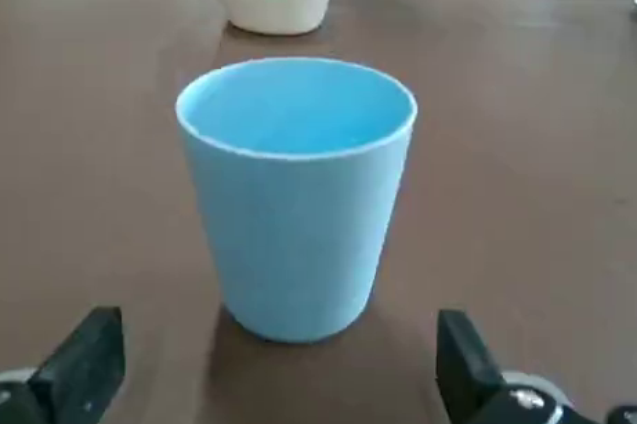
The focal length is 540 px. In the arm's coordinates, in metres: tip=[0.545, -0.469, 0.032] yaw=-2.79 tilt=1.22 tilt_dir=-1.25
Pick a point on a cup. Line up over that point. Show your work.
Cup: pixel (297, 191)
Going straight down, the gripper lands at: (280, 398)
Gap right in the image ≈ 0.002 m
Gap up in the image ≈ 0.009 m
Image right, in the arm's axes = (cos(yaw), sin(yaw)) = (cos(-2.79), sin(-2.79)) = (-0.939, -0.344)
Image up, in the arm's axes = (-sin(yaw), cos(yaw)) = (0.344, -0.939)
Move = gap right × image right + gap up × image up = 0.002 × (-0.939, -0.344) + 0.009 × (0.344, -0.939) = (0.001, -0.009) m
Target = tip + move = (0.545, -0.469) + (0.001, -0.009) = (0.546, -0.478) m
Distance to move = √(0.001² + (-0.009)²) = 0.009 m
Lined up before the move (within 0.02 m)? 0.009 < 0.02, so yes
